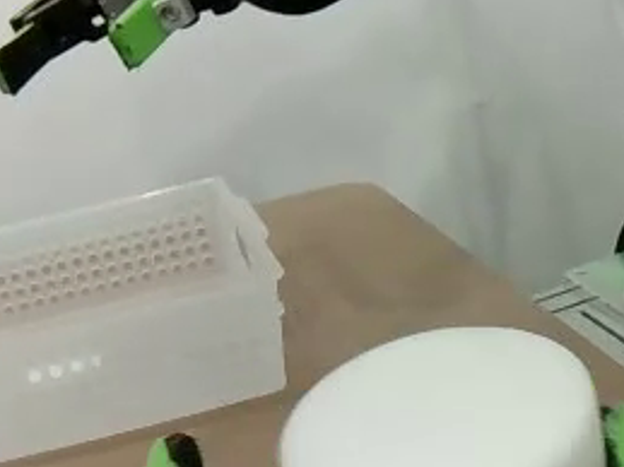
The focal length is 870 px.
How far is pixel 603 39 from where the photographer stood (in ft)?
5.16

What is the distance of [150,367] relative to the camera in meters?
0.46

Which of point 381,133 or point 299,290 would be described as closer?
point 299,290

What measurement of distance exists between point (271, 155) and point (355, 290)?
919 mm

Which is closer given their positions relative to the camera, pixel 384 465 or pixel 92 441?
pixel 384 465

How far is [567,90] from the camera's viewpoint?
1610 mm

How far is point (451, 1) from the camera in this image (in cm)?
152.7

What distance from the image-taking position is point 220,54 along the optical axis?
141.5 centimetres

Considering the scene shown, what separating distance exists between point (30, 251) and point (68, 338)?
0.20 meters

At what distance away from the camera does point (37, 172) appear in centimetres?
135.0

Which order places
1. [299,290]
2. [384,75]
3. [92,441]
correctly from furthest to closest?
[384,75], [299,290], [92,441]

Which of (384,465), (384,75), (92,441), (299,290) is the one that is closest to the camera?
(384,465)

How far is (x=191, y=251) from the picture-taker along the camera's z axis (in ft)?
2.14

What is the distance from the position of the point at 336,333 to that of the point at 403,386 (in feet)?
1.35

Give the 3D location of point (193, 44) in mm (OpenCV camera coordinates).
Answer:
(-194, -307, 1396)

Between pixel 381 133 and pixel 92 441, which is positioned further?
pixel 381 133

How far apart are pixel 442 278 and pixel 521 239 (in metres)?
1.17

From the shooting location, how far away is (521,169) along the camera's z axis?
1664mm

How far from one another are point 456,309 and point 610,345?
25.3cm

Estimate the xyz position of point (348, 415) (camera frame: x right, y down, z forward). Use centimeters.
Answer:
(0.5, 2.7, 12.9)

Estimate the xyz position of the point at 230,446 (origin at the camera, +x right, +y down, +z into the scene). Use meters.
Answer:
(-0.043, 0.110, 0.442)

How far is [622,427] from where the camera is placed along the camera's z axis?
130 millimetres

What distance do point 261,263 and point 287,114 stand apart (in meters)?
1.03
